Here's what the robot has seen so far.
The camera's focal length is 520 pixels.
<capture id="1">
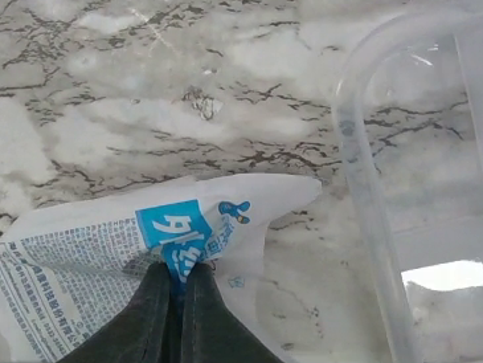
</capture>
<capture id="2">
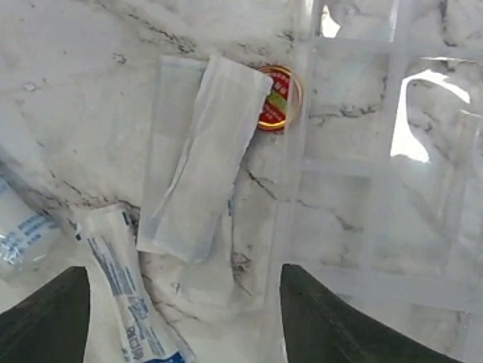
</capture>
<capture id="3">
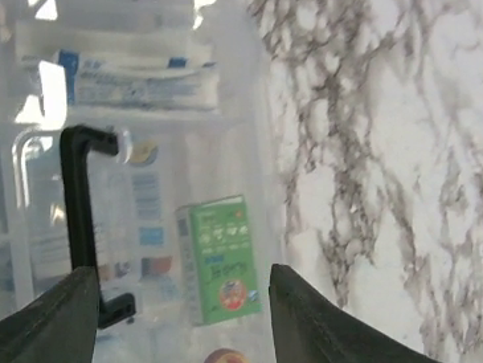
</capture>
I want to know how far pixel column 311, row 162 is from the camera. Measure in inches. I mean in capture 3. I'd estimate 17.7 in.
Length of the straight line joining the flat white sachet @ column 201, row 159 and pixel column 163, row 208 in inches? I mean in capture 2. I'd say 1.1 in.
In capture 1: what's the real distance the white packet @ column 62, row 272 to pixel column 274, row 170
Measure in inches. Around 2.7 in.
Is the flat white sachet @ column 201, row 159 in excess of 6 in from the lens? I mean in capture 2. yes
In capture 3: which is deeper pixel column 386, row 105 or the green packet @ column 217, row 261 pixel column 386, row 105
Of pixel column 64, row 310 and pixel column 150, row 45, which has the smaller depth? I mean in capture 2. Going with pixel column 64, row 310.
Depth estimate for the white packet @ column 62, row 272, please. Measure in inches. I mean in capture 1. The white packet @ column 62, row 272 sits about 5.8 in away.
